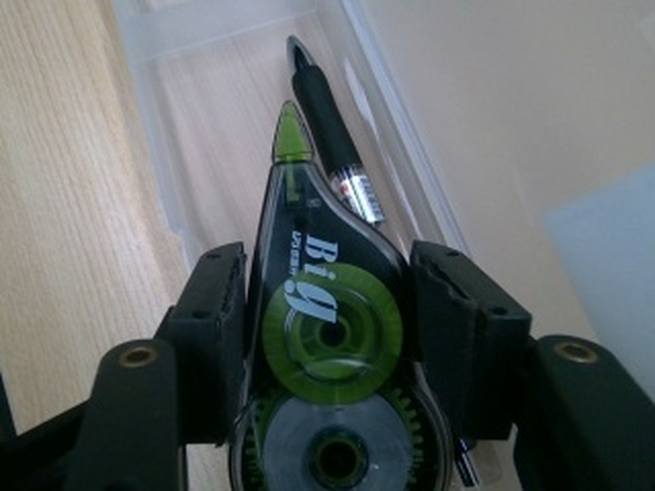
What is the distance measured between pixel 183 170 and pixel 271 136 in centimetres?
3.2

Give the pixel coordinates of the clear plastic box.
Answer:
(164, 39)

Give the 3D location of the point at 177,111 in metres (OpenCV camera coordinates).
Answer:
(-0.053, -0.047, 0.153)

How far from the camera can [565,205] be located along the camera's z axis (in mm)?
151

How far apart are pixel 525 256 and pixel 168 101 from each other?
5.14 inches

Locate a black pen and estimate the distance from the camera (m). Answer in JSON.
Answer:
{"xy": [328, 117], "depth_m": 0.143}

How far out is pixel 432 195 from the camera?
150mm

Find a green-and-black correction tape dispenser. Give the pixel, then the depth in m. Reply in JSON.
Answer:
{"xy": [322, 297], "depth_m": 0.086}

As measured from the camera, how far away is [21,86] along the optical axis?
0.498 feet

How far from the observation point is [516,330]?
0.228ft

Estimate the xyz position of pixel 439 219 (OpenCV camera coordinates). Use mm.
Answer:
(36, -8, 148)

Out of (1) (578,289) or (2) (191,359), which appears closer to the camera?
(2) (191,359)

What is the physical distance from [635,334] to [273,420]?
11.8 centimetres

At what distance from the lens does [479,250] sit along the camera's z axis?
14.6cm

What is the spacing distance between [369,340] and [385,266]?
0.048ft

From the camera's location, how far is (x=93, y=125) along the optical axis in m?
0.150

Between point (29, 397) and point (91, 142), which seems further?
point (91, 142)

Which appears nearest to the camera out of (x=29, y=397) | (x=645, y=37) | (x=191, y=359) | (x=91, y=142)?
(x=191, y=359)

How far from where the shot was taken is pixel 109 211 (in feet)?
0.466

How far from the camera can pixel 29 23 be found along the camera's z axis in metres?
0.159
